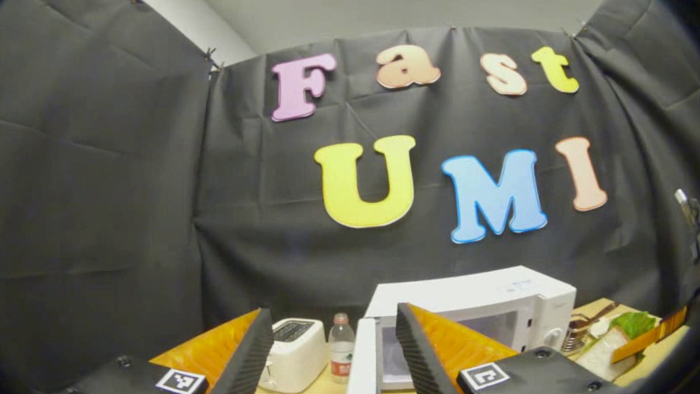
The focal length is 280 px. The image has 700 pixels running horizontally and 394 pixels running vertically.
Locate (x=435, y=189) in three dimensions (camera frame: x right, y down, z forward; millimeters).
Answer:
(280, -25, 852)

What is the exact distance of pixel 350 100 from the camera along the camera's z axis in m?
1.00

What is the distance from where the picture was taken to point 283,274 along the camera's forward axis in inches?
34.10

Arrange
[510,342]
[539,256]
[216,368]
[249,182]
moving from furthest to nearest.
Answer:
[249,182] → [539,256] → [510,342] → [216,368]

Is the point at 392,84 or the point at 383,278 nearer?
the point at 383,278

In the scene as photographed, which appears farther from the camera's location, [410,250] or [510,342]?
[410,250]

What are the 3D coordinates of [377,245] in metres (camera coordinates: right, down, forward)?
(0.087, 0.175, 0.843)

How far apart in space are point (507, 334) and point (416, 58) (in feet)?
3.81

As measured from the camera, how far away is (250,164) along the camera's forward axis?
98.5 centimetres

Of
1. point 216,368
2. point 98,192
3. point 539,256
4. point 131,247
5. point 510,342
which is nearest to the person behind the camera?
point 216,368

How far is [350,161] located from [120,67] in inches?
38.09

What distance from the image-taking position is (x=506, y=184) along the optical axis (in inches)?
31.87

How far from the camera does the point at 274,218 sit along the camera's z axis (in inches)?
35.83

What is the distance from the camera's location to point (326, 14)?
2105 millimetres

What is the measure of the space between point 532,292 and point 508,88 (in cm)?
90.3

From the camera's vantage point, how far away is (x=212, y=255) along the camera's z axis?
91.4 cm

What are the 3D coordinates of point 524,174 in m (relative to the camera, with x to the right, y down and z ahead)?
(0.612, -0.081, 0.803)

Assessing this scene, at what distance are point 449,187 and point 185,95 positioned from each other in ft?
3.82

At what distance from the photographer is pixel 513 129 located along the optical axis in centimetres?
84.7

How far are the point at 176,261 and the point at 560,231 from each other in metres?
1.36

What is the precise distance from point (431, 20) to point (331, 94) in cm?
201.4

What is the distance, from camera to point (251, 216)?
92.3 centimetres

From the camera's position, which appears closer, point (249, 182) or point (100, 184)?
point (100, 184)
